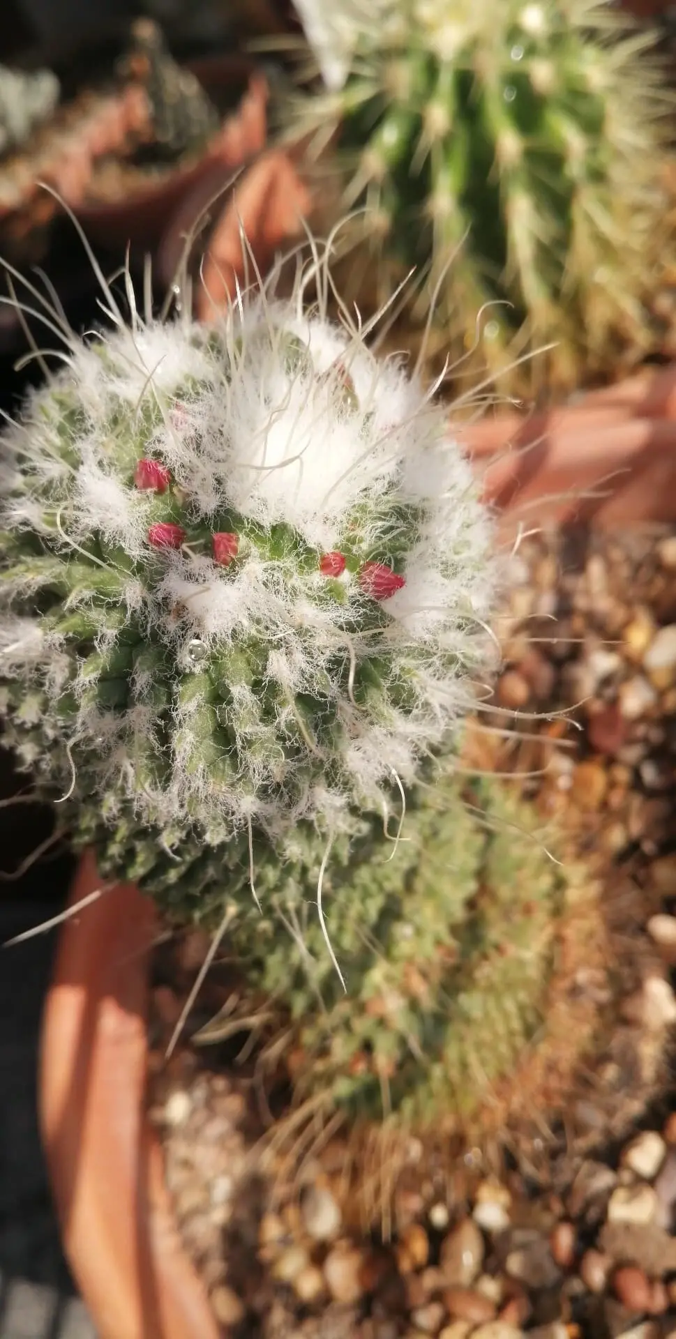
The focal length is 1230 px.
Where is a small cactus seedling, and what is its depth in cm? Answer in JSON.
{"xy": [167, 94], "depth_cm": 33.8}
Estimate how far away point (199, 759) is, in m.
0.163
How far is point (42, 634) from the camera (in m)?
0.168
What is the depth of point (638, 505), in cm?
24.2
